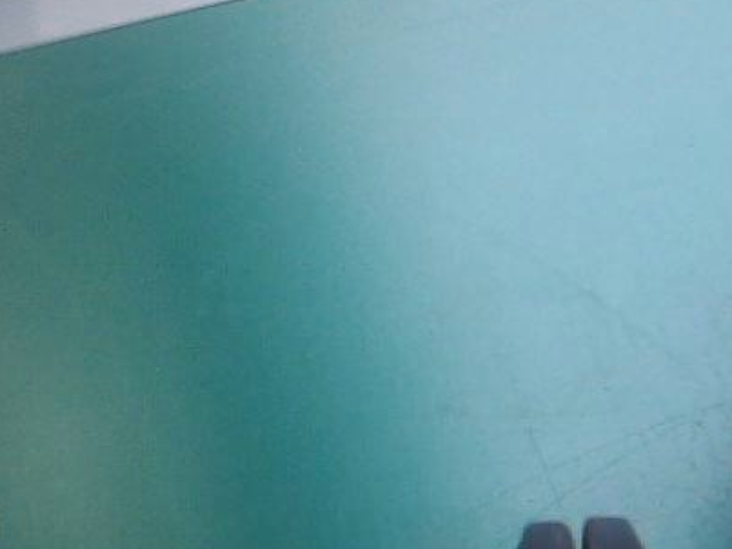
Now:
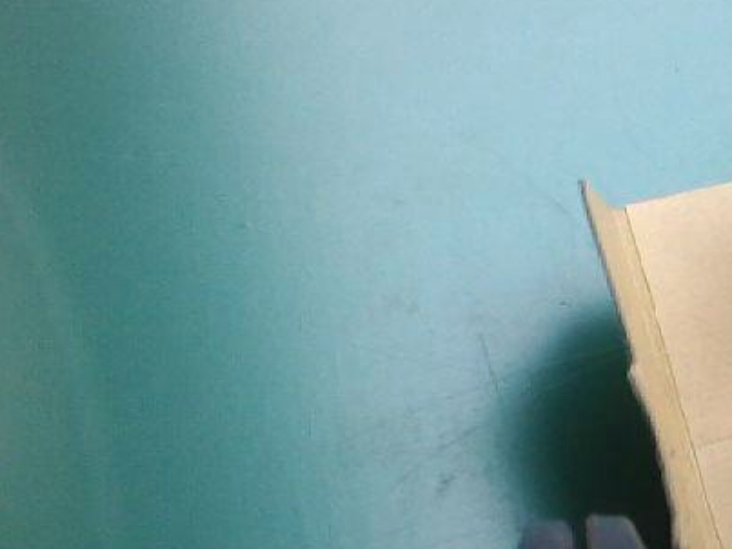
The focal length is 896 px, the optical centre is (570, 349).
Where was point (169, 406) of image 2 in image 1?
[256, 532]
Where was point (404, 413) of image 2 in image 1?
[464, 513]
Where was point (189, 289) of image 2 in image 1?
[265, 422]
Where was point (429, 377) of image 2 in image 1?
[484, 475]
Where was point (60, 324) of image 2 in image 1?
[159, 469]
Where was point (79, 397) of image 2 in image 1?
[179, 533]
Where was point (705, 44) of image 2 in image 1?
[721, 113]
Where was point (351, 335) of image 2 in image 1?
[410, 445]
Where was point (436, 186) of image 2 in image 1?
[476, 292]
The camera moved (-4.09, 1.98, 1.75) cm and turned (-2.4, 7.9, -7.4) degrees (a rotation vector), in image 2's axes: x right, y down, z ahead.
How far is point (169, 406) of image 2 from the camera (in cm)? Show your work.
Same point in image 1: (256, 532)
Lens distortion: small
Corrected for the turn = (256, 532) rotated by (2.4, -7.9, 7.4) degrees = (92, 451)
Shift in x = 92 - 169 = -77 px
Pixels from centre = 92 - 570 = -478 px
Depth = (focal length · move right - pixels from centre · move ahead) / shift = (896 · (-4.09) - (-478) · 1.75) / (-77) = (-3664.64 - (-836.5)) / (-77) = -2828.14 / (-77) = 36.7 cm
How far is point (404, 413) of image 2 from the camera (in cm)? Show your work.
Same point in image 1: (464, 513)
Lens distortion: small
Corrected for the turn = (464, 513) rotated by (2.4, -7.9, 7.4) degrees = (319, 455)
Shift in x = 319 - 404 = -85 px
Pixels from centre = 319 - 570 = -251 px
Depth = (focal length · move right - pixels from centre · move ahead) / shift = (896 · (-4.09) - (-251) · 1.75) / (-85) = (-3664.64 - (-439.25)) / (-85) = -3225.39 / (-85) = 37.9 cm
